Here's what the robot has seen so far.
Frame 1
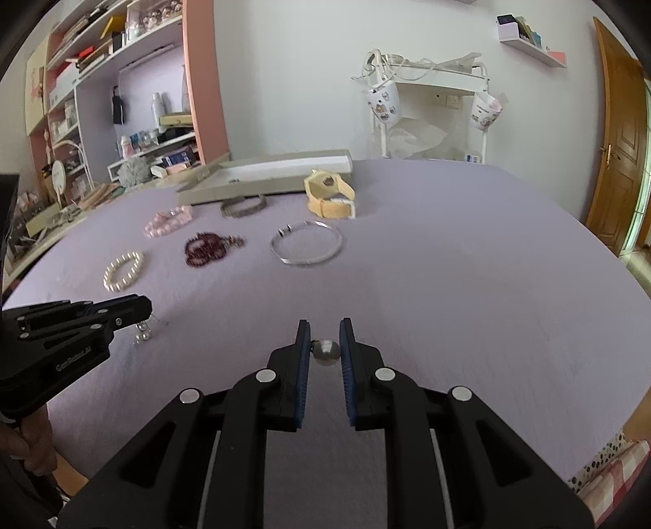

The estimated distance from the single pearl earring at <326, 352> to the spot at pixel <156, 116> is 113 cm.
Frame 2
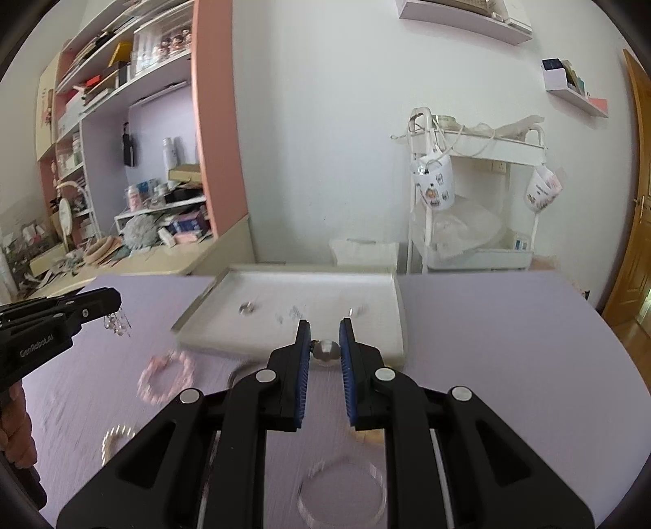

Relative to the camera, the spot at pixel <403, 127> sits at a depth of 71 cm.
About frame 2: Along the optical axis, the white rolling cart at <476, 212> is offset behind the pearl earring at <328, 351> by 41 cm.
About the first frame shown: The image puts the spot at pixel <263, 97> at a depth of 80 cm.
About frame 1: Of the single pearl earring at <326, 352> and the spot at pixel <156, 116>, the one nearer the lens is the single pearl earring at <326, 352>.
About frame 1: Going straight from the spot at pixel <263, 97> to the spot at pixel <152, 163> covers 49 cm.
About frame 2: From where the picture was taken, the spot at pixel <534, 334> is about 25 cm away.
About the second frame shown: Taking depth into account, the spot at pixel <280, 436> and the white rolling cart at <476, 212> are 61 cm apart.
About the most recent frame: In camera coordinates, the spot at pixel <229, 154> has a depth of 72 cm.
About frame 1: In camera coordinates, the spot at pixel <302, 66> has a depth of 73 cm.
